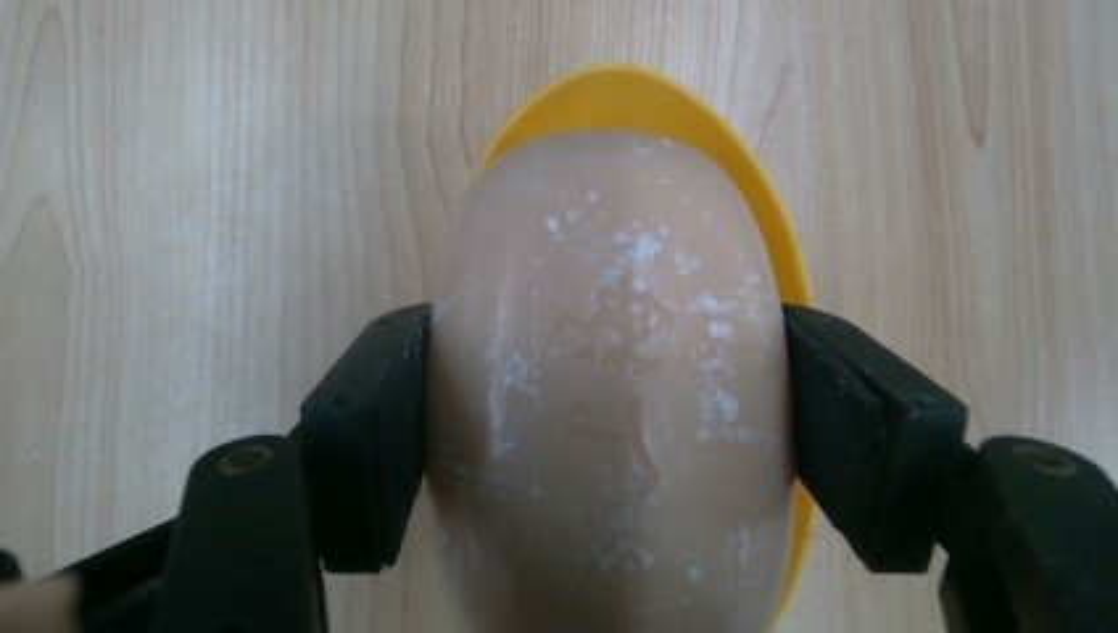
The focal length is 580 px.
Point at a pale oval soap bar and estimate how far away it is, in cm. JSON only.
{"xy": [610, 425], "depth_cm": 6.7}
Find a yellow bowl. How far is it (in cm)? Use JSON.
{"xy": [615, 96], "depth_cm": 12.0}
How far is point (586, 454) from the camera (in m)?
0.07
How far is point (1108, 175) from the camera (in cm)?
17.3
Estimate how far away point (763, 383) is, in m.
0.07
